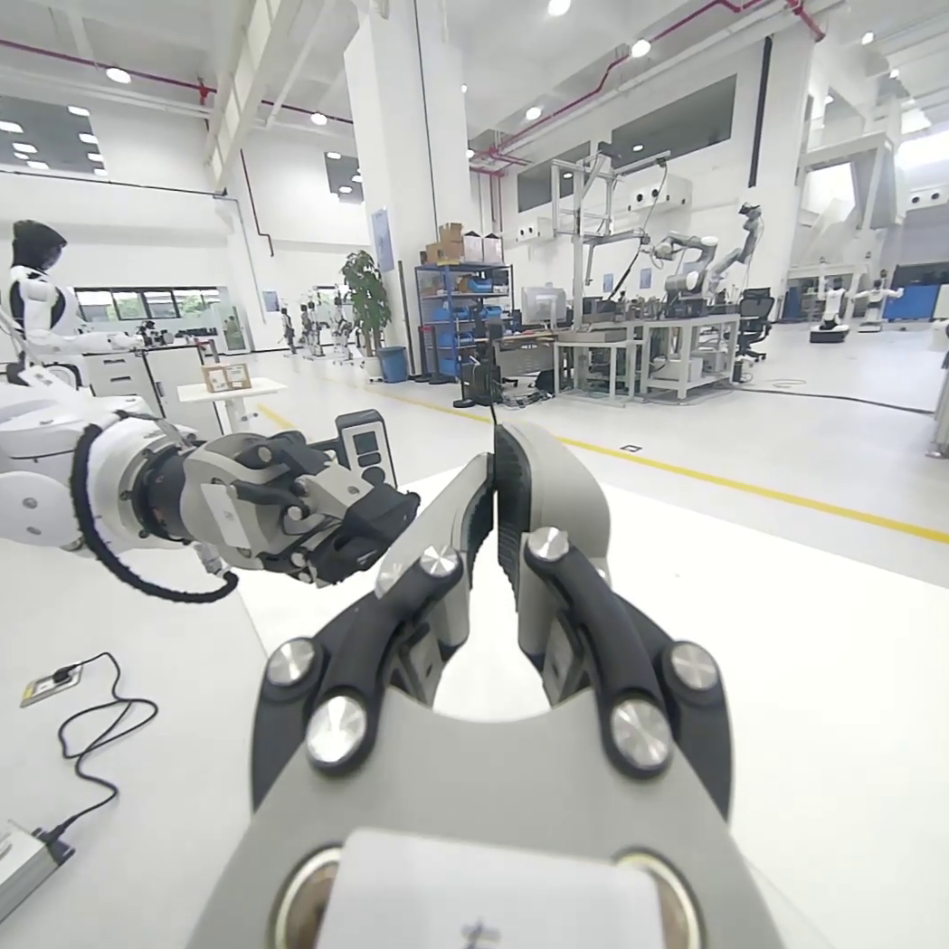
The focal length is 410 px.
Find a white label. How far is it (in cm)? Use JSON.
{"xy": [402, 894], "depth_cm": 4.3}
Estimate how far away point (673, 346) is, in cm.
409.9
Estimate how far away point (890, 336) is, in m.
5.781
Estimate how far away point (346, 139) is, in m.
6.609
